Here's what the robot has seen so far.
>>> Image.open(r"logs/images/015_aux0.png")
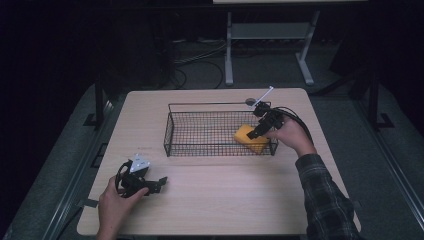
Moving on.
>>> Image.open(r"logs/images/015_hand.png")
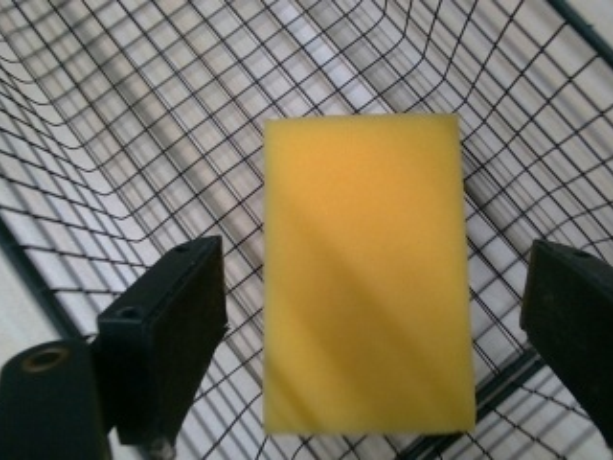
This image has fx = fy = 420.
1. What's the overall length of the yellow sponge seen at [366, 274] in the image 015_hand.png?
4.1 inches end to end.
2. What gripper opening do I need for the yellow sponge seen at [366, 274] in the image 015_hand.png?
2.6 inches wide.
